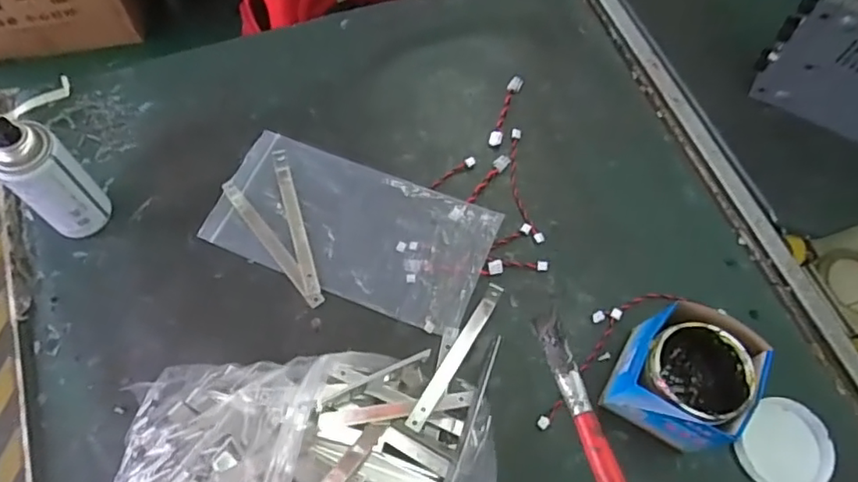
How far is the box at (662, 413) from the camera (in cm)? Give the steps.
Edge pixels: (626, 341), (753, 411)
Real size ≈ 13.2 cm
Size in pixels = √((753 - 626)² + (411 - 341)²) = 145 px
Focal length ≈ 590 px
Depth = focal length × real size / size in pixels = 590 × 13.2 / 145 = 53.7 cm
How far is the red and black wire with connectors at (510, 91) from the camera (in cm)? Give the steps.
Edge pixels: (518, 75), (491, 147)
Real size ≈ 9.4 cm
Size in pixels = √((518 - 491)² + (147 - 75)²) = 77 px
Depth = focal length × real size / size in pixels = 590 × 9.4 / 77 = 72.0 cm
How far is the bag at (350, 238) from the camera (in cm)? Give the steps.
Edge pixels: (230, 177), (479, 276)
Real size ≈ 29.2 cm
Size in pixels = √((479 - 230)² + (276 - 177)²) = 268 px
Depth = focal length × real size / size in pixels = 590 × 29.2 / 268 = 64.3 cm
